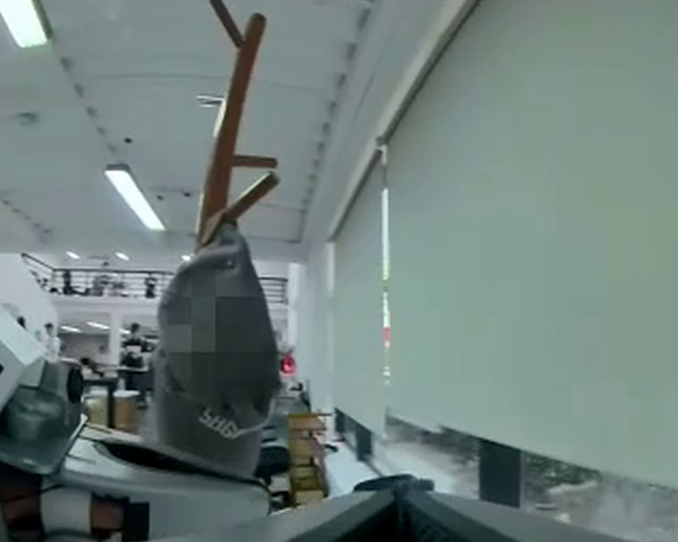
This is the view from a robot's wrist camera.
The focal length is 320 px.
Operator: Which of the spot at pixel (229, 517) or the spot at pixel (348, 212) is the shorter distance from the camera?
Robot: spot at pixel (229, 517)
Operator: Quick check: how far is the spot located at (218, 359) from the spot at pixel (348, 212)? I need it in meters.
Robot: 2.84
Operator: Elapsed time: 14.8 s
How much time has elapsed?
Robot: 14.8 seconds have elapsed.
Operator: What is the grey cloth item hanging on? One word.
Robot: Rack
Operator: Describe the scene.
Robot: This is a bright indoor space with a high white ceiling and long lights. A grey cloth item hangs from a wooden stand with short pegs, and large pale blinds cover the windows on the right. In the background there is a railed upper level, with a person and furniture below it.
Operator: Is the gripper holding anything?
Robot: No, the gripper doesn't appear to be holding anything.
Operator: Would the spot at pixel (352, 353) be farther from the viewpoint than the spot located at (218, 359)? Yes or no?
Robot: yes
